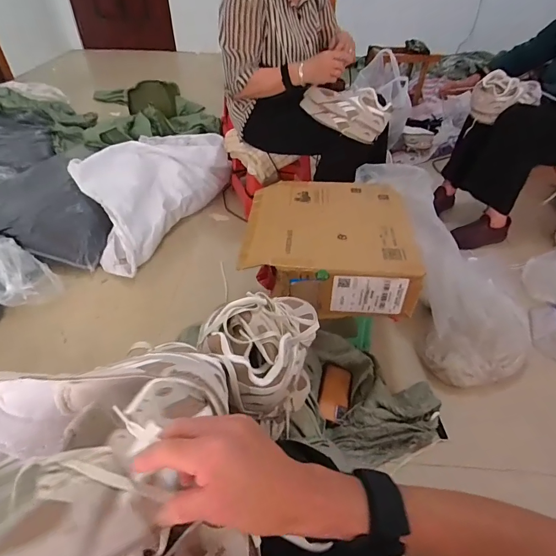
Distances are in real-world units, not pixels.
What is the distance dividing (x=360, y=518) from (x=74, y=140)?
1956 mm

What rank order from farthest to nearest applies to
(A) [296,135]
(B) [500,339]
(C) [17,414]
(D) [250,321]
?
(A) [296,135] > (B) [500,339] > (D) [250,321] > (C) [17,414]

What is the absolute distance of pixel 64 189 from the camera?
132.8 centimetres

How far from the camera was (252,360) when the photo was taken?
530 mm

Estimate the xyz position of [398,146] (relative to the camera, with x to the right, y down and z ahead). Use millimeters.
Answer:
(659, -719, 2038)

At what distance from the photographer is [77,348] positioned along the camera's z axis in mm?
1037

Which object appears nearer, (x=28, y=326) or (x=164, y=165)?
(x=28, y=326)

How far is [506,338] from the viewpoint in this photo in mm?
963

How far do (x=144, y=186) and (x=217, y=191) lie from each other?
11.55 inches

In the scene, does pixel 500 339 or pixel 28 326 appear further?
pixel 28 326

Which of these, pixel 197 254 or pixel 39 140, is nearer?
pixel 197 254

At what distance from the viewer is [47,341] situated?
1065 mm

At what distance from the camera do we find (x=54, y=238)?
4.114 feet

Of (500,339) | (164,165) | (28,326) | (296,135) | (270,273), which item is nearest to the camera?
(270,273)

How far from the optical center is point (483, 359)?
0.945 metres

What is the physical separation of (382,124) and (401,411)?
0.857 meters

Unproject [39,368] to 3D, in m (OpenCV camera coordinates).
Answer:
(-0.619, 0.233, 0.965)

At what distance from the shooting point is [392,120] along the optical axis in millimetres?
2004

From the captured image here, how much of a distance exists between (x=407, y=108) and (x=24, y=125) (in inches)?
72.12

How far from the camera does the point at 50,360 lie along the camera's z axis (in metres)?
0.994

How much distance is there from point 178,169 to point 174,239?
32.2 cm

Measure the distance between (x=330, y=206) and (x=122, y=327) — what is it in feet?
2.297

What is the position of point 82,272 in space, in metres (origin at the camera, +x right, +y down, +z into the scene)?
(-0.666, -0.020, 1.270)
